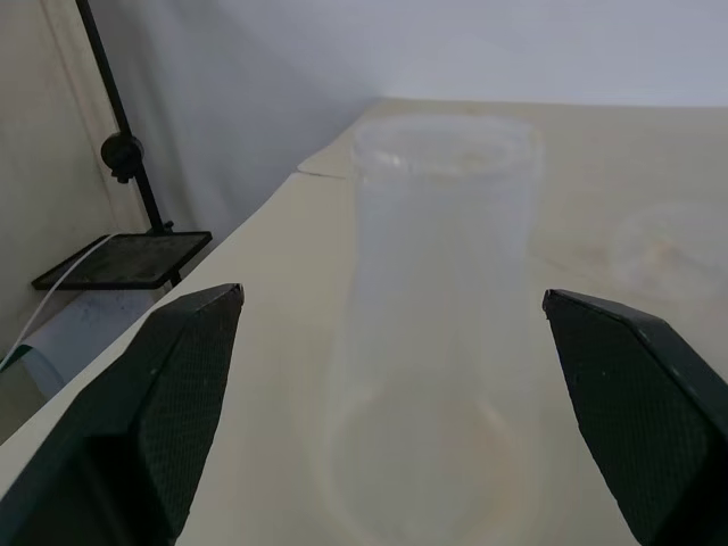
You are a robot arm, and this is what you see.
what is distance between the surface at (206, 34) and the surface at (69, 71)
about 25.8 cm
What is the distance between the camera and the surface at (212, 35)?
about 87.3 cm
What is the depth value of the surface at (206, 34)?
about 87.6 cm
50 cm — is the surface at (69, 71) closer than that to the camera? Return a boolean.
false
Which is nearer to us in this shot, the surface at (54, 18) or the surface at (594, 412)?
the surface at (594, 412)
